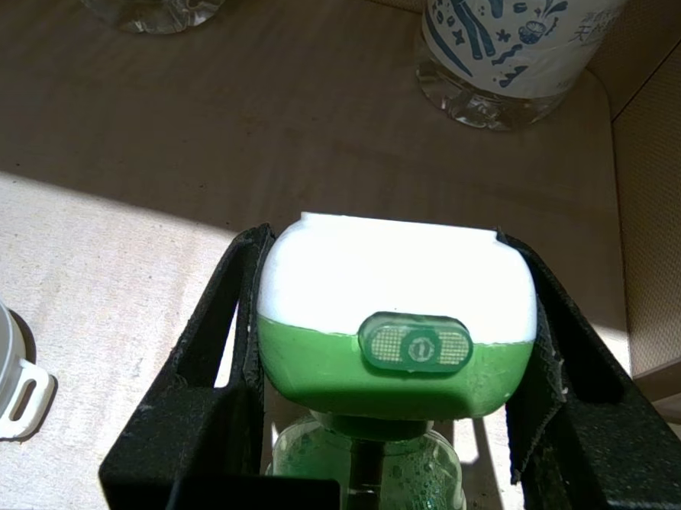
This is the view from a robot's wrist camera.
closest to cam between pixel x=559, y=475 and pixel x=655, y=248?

Pixel x=559, y=475.

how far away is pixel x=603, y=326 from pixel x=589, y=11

10.6 centimeters.

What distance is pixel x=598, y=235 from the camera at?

19.2 centimeters.

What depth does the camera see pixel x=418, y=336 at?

7.0 centimeters.

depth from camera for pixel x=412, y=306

7.3 centimeters.

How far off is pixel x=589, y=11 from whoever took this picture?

15.9 centimeters.

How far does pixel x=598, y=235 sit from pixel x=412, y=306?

15.0 centimeters.

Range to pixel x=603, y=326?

17.2 centimeters.

